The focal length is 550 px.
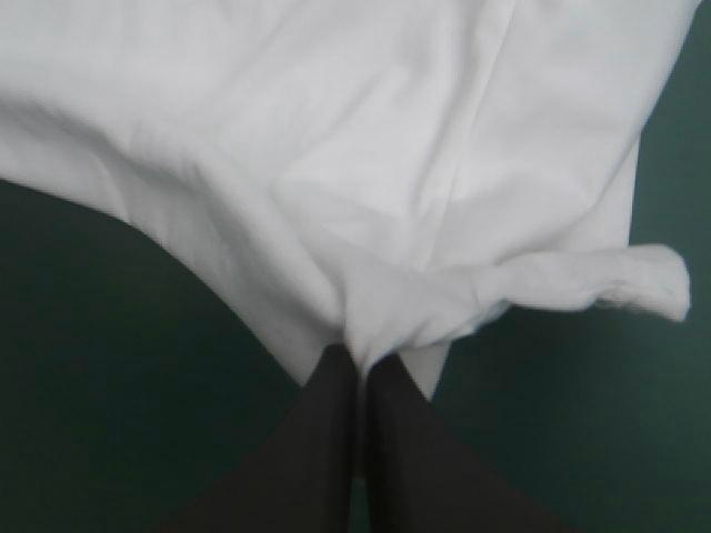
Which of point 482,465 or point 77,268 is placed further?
point 77,268

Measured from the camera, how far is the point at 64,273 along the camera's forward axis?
26.1 cm

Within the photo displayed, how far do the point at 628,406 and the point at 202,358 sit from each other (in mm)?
169

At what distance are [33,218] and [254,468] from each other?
24.3cm

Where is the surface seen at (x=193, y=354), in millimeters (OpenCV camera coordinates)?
(-70, 50, 242)

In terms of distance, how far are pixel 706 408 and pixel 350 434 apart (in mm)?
157

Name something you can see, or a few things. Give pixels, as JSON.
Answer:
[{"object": "T-shirt", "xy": [333, 146]}]

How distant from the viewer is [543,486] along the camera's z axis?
0.668 feet

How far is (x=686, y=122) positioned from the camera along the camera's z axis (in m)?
0.190

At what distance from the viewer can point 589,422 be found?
0.199 m

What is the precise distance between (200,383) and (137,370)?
32 millimetres

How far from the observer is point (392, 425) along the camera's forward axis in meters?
0.086

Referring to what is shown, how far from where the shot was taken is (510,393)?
206 mm

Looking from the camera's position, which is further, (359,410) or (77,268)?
(77,268)

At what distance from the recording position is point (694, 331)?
189 mm

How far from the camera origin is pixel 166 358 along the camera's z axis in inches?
9.68

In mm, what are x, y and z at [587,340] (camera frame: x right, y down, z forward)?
(84, 36, 199)

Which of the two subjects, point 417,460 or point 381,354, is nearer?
point 417,460
